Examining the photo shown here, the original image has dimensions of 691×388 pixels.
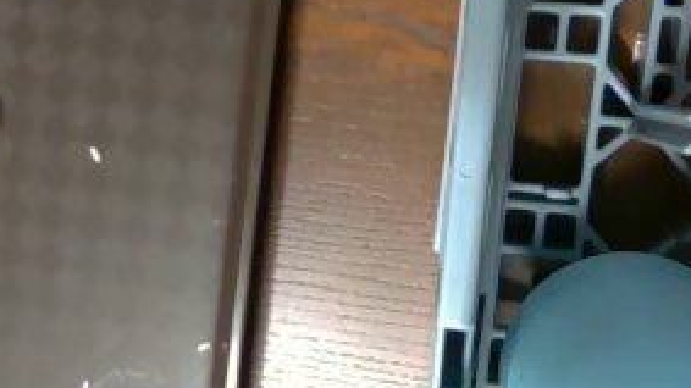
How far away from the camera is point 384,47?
0.29 meters

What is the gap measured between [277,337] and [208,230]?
0.05 meters

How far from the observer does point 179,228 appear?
311 mm

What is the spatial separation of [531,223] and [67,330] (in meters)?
0.19

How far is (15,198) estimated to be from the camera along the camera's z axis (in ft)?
1.06

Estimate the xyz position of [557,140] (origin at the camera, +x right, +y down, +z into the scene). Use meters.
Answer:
(0.075, -0.019, 0.277)

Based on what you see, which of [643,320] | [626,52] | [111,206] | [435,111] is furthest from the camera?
[111,206]

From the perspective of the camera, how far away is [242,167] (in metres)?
0.30

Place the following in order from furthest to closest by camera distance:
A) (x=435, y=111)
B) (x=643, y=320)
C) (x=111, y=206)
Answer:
1. (x=111, y=206)
2. (x=435, y=111)
3. (x=643, y=320)

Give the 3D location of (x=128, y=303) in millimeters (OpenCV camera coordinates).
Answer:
(-87, 44, 319)

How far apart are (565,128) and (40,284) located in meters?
0.22

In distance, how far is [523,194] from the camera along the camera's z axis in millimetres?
272

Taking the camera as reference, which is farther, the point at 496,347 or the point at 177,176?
the point at 177,176

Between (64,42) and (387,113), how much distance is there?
128 mm

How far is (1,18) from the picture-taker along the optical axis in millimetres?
312

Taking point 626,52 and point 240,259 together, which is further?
point 240,259

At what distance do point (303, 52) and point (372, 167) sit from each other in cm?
4.9

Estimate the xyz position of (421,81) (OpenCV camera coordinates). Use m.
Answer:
(0.028, -0.041, 0.289)

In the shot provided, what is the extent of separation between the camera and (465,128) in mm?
189

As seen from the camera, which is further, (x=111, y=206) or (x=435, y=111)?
(x=111, y=206)

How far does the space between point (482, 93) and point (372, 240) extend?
0.401 feet

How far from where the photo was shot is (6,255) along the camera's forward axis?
32.6cm

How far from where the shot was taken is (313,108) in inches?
11.70
